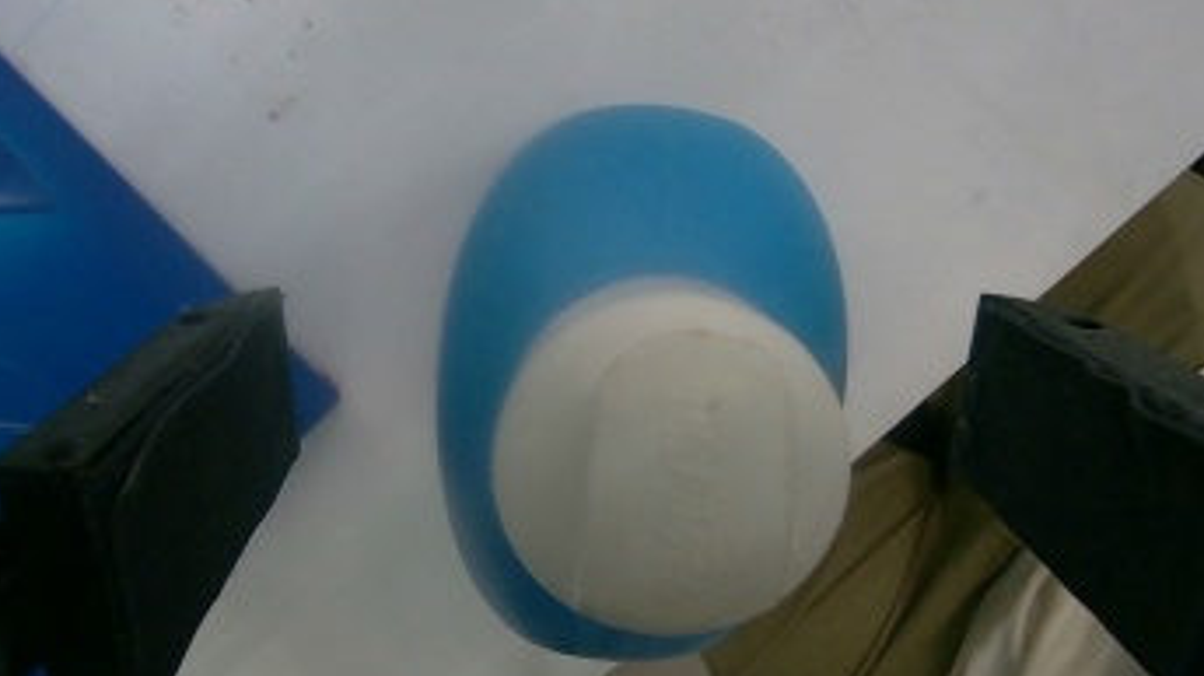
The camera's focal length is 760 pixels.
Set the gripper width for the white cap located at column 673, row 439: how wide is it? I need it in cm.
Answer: Approximately 3.1 cm
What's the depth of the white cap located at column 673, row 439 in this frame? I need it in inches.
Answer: Approximately 2.3 in
